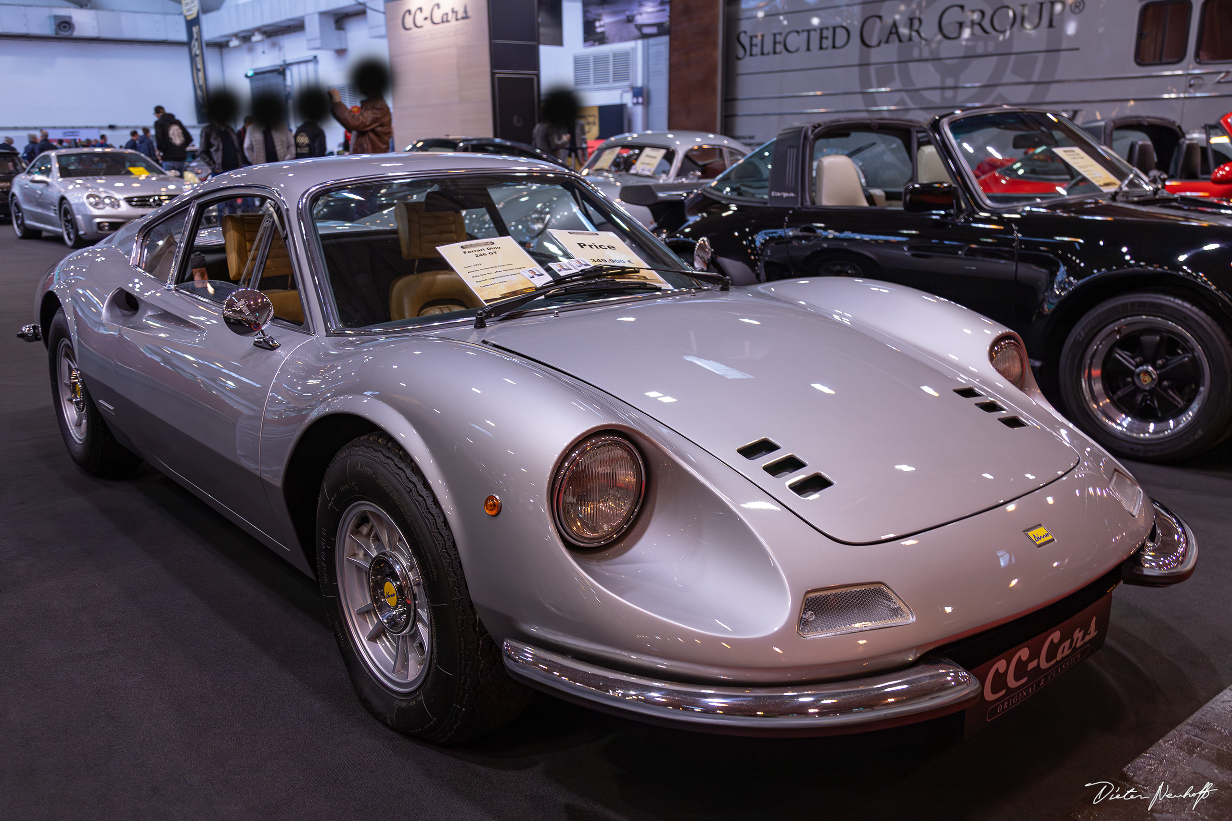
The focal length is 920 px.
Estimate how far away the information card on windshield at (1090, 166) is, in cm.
418.0
